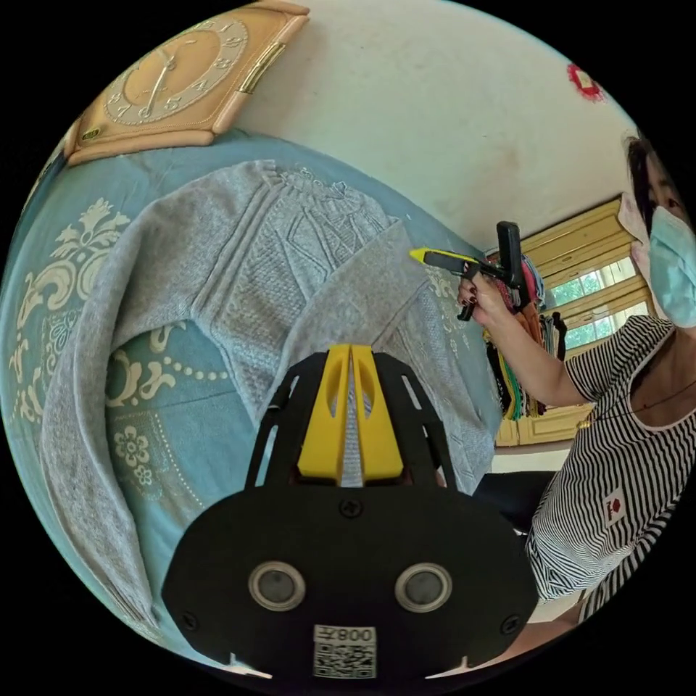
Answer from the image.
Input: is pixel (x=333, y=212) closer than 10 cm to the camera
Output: no
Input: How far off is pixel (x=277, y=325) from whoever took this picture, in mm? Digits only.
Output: 201
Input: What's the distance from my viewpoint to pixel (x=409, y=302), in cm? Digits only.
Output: 38
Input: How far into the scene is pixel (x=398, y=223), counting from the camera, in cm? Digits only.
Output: 42
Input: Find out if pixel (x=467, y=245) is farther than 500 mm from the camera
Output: yes
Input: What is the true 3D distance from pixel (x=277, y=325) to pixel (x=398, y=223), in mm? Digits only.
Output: 400
